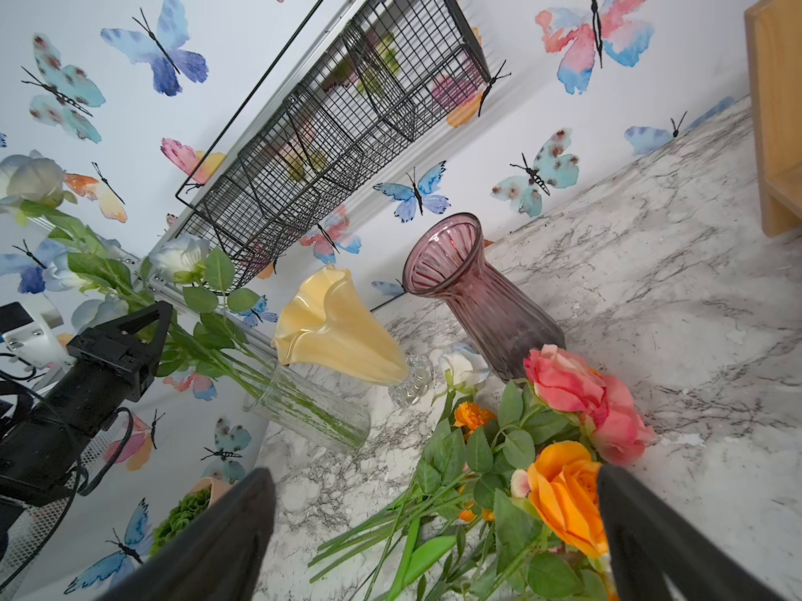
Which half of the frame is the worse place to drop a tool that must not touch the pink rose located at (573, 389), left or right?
right

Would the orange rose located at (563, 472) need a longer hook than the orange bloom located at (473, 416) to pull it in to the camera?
no

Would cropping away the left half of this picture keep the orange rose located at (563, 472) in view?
yes

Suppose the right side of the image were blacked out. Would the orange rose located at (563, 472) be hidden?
yes

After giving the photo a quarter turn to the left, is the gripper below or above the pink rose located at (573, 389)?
below

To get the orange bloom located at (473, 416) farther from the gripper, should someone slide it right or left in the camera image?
right

